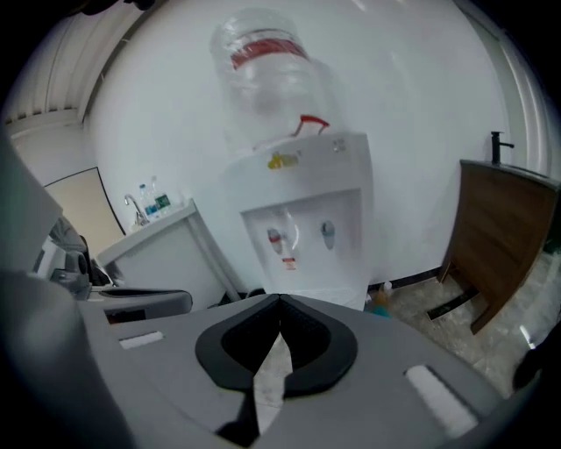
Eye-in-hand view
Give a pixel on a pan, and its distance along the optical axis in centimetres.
I can't see the pan here.
